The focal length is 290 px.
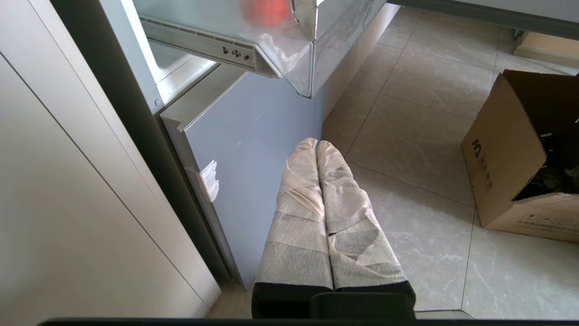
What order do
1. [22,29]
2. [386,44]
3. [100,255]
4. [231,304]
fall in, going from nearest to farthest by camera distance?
1. [22,29]
2. [100,255]
3. [231,304]
4. [386,44]

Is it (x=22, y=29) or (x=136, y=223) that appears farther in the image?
(x=136, y=223)

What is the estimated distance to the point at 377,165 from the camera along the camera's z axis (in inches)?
55.09

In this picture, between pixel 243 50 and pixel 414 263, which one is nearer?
pixel 243 50

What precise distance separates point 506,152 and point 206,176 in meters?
1.103

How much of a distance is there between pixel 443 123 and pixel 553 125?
44.8cm

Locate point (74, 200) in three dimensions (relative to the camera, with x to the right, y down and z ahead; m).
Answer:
(-0.277, 0.047, 0.381)

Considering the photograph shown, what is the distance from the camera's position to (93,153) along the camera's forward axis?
1.252 ft

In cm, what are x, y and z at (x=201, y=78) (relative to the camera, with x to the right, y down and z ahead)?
(-14.4, -14.0, 48.9)

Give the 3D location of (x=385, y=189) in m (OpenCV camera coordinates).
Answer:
(0.421, 0.110, 1.312)

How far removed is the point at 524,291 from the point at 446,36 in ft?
6.035

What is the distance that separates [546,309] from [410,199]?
560 millimetres

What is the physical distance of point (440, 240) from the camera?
45.57 inches

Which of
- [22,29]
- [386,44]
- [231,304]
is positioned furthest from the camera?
[386,44]

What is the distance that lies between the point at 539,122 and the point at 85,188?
1663mm

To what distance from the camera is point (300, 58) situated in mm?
347

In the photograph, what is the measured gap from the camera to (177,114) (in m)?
0.432

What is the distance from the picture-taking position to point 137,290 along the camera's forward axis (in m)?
0.572

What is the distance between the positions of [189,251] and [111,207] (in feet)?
0.979

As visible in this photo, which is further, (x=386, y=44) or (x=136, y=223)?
(x=386, y=44)

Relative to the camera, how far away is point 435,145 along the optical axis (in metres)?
1.490

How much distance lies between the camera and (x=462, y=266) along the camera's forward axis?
1.092 metres

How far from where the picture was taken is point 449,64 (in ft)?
6.486
